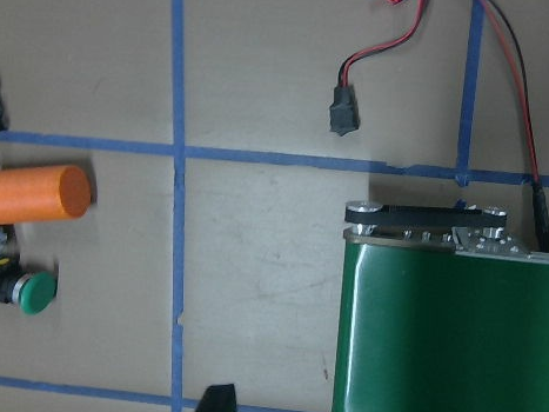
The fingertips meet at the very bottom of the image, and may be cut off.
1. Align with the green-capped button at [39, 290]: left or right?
Easy: left.
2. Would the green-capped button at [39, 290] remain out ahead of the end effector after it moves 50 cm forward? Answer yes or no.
no
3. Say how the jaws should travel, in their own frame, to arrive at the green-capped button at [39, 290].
You'd move 29.5 cm left, 6.0 cm down and 31.3 cm forward.
